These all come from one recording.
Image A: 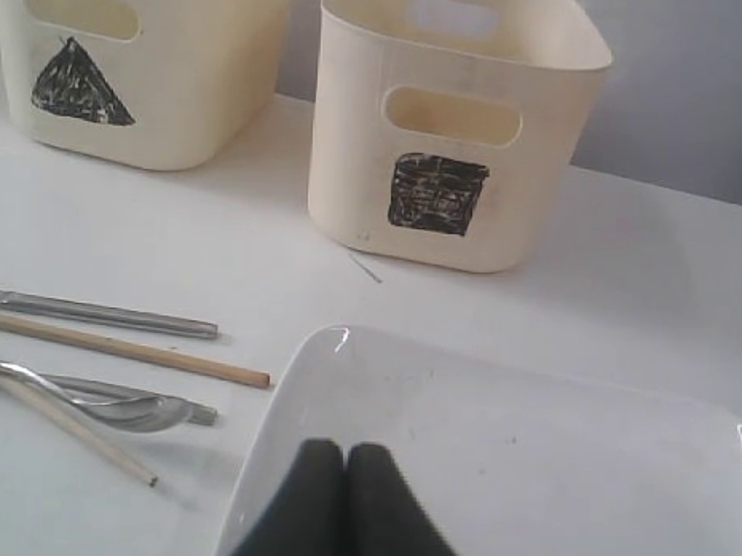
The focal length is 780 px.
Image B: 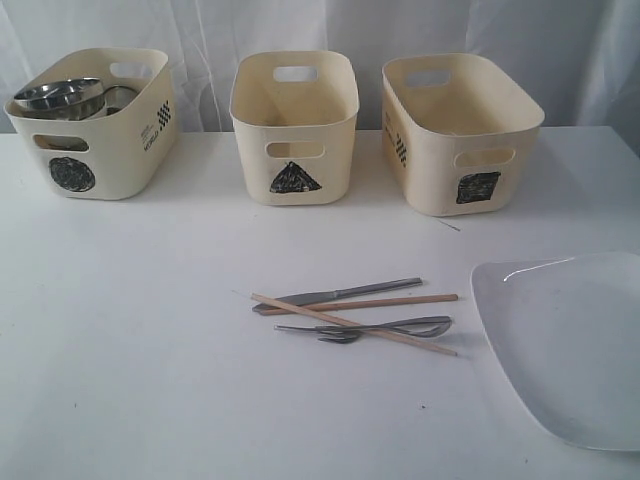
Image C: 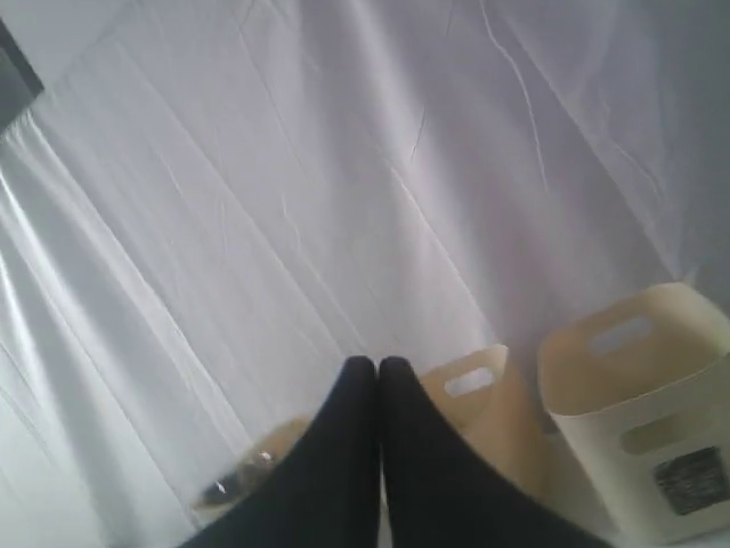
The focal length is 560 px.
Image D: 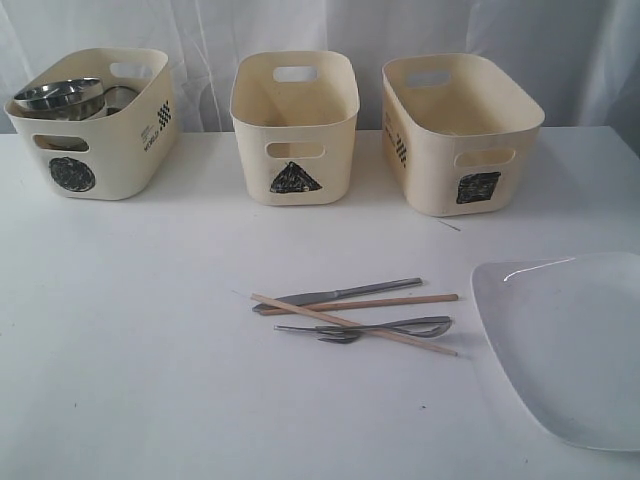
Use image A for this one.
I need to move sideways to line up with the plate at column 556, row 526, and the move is 3.7 inches to the right.
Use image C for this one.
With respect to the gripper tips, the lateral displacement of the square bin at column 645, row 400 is 9.5 inches to the right.
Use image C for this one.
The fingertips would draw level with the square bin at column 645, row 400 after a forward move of 11.9 inches.
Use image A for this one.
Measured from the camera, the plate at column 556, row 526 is 13.7 inches away.
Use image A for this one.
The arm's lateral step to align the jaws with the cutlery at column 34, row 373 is 5.7 inches to the left.
